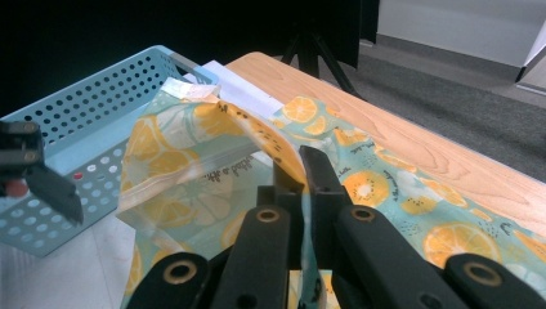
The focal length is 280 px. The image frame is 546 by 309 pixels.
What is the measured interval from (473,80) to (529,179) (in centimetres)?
129.1

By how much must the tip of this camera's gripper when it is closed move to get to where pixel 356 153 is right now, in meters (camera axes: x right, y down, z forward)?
(0.085, -0.010, 0.199)

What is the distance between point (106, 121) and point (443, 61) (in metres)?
1.587

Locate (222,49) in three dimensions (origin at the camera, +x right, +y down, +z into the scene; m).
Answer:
(-0.225, -0.478, 1.263)

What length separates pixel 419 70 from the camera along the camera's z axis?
1.451m

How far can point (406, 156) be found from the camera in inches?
13.19

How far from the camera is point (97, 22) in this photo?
0.958 m

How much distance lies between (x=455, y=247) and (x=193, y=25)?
118.8 cm

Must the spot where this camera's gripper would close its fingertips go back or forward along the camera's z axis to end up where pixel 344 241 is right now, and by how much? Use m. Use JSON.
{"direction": "back", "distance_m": 0.045}

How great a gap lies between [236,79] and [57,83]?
85.5 cm

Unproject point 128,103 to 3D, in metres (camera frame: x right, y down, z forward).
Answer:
(-0.245, -0.088, 0.474)

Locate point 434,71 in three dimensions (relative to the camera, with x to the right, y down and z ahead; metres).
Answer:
(0.829, -0.426, 1.413)

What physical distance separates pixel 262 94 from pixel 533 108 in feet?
4.223

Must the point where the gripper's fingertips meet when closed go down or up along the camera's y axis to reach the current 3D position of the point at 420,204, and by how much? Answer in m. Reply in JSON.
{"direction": "down", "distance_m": 0.037}

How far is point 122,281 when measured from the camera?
0.893 ft

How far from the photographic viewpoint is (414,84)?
1.382 m

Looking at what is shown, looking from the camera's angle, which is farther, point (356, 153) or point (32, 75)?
point (32, 75)

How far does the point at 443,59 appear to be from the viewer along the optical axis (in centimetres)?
144.2

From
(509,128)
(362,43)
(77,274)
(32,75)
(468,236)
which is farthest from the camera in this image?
(362,43)

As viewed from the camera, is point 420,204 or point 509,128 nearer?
point 420,204

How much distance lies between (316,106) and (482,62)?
1369 millimetres

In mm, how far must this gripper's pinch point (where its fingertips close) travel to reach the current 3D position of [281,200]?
32

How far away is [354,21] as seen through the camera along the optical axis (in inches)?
46.61

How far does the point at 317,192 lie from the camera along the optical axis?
3.03 inches

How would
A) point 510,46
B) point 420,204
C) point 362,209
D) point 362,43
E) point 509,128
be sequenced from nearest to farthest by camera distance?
point 362,209 < point 420,204 < point 509,128 < point 510,46 < point 362,43

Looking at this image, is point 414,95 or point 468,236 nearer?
point 468,236

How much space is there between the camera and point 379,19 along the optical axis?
1.622m
